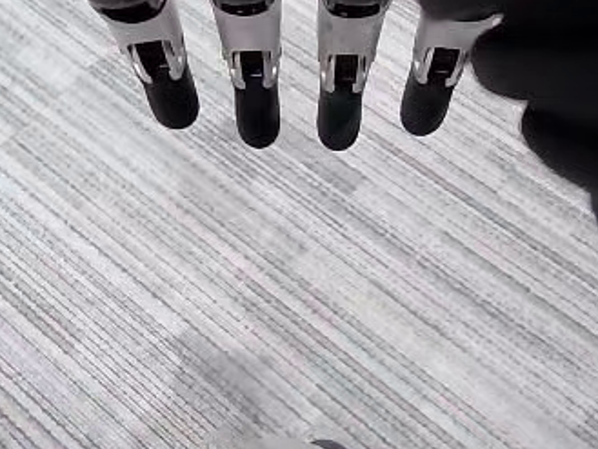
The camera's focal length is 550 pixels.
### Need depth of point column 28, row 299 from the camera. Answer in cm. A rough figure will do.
The camera is 57 cm from point column 28, row 299.

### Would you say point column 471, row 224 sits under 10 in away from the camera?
no

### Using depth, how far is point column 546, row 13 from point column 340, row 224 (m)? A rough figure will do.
That's roughly 0.54 m.

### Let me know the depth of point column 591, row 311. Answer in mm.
I'd say 550 mm.

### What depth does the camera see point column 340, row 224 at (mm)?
Around 601 mm.

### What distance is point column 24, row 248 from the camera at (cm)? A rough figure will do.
59 cm from the camera.

